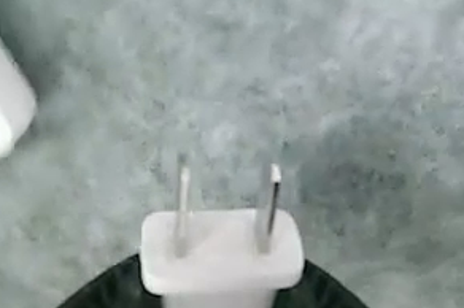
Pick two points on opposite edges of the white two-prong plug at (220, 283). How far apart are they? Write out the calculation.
Real size ≈ 2.5 cm
Edge pixels: (143, 283), (296, 283)
Apparent size = 296 - 143 = 153 px
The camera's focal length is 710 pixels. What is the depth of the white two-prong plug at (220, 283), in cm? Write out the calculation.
Distance from the camera = focal length · real size / apparent size = 710 · 2.5 / 153 = 11.6 cm
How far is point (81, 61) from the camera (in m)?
0.143
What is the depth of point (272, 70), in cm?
14.4
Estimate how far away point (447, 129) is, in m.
0.149
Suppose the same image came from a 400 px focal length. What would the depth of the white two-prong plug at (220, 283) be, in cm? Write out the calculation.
Distance from the camera = focal length · real size / apparent size = 400 · 2.5 / 153 = 6.5 cm
